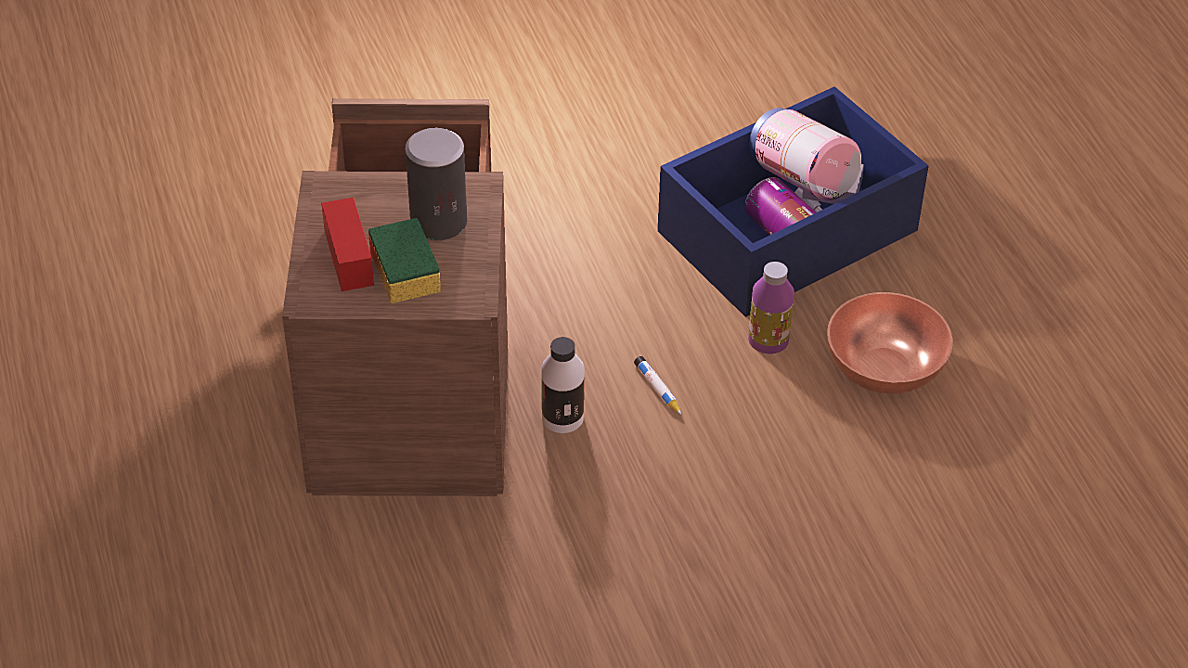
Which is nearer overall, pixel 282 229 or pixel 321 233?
pixel 321 233

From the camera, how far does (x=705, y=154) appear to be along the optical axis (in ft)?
9.280

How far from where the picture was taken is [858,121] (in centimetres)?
288.8

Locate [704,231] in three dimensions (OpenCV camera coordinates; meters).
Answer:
(0.147, -0.136, 2.776)

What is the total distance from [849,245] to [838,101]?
22.3 cm

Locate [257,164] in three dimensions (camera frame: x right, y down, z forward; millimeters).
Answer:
(-478, -241, 2978)

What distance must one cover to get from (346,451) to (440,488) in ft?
0.423

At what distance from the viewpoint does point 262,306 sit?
2.783m

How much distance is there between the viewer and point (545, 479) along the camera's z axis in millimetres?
2582

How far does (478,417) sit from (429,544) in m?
0.173

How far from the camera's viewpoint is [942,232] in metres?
2.897

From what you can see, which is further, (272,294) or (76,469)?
(272,294)

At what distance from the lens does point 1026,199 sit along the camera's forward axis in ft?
9.661

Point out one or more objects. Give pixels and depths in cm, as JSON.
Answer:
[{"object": "sponge", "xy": [404, 260], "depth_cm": 235.0}, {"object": "jar", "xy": [806, 153], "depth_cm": 276.2}]

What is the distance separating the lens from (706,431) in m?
2.639

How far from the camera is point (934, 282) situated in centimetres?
282.8

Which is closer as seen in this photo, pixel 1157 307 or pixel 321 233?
pixel 321 233

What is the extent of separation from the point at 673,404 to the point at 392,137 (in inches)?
19.30
